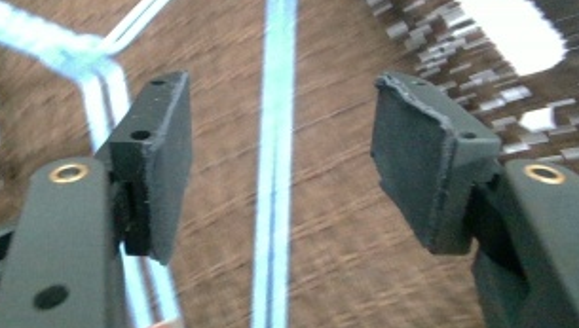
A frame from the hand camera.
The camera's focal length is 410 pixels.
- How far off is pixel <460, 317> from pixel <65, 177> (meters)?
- 0.204 m
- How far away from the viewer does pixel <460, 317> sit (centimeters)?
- 21.7 cm
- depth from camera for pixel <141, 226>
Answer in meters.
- 0.083 m
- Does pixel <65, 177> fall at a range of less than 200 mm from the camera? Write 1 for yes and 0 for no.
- 1
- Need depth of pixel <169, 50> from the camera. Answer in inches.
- 9.7 in
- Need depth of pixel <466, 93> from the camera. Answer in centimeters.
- 23.2 cm
